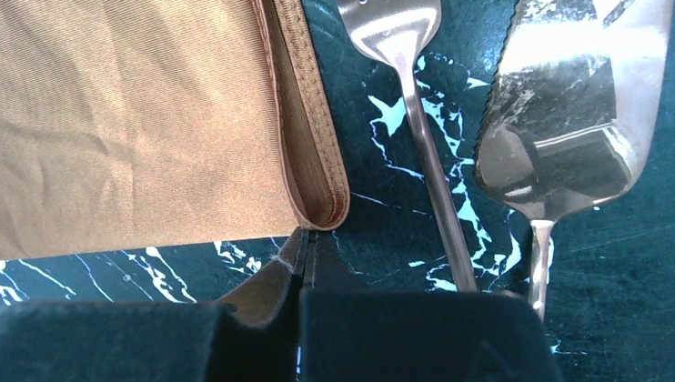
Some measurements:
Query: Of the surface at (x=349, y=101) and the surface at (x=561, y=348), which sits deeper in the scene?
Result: the surface at (x=561, y=348)
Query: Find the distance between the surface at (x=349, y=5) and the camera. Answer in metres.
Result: 0.109 m
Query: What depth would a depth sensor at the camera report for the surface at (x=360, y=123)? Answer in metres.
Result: 0.129 m
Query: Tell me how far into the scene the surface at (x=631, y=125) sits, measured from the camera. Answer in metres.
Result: 0.111 m
